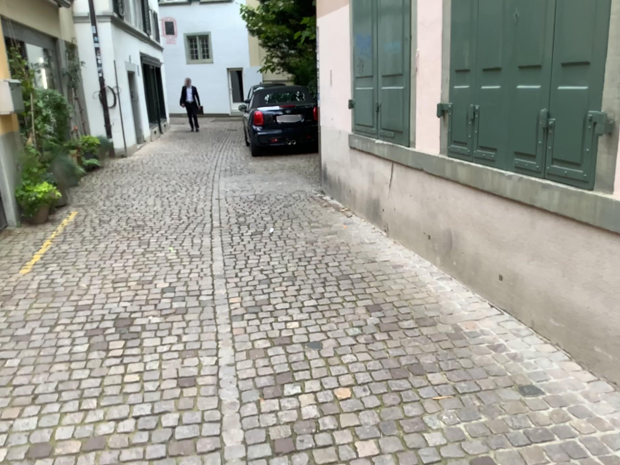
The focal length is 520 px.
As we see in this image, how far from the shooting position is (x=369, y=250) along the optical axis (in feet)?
15.0

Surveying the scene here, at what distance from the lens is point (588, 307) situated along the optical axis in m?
2.55

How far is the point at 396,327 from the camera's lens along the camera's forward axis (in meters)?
3.15

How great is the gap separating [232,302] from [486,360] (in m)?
1.71

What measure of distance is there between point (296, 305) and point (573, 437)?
1.85 metres

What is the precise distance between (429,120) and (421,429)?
2473 mm

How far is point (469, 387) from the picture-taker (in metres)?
2.51

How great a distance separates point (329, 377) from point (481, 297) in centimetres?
133

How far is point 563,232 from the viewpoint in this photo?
2.67 metres

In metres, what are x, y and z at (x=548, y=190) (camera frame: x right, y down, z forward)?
(1.24, -0.22, 2.73)

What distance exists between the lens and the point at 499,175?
10.3ft

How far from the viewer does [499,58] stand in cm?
302

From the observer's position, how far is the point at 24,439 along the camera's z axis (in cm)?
223

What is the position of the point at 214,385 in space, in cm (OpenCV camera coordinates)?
(-48, 77, 263)

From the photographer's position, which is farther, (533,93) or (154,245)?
(154,245)

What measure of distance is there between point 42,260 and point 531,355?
13.3 feet

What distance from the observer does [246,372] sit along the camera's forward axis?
274cm

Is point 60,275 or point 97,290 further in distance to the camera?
point 60,275

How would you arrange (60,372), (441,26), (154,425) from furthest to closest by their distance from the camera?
(441,26), (60,372), (154,425)

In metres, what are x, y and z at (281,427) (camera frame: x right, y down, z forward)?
(-0.12, 0.86, 2.30)

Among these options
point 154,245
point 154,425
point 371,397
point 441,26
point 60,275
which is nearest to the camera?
point 154,425

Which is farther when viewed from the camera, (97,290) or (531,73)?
(97,290)

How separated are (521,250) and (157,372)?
2.13 meters
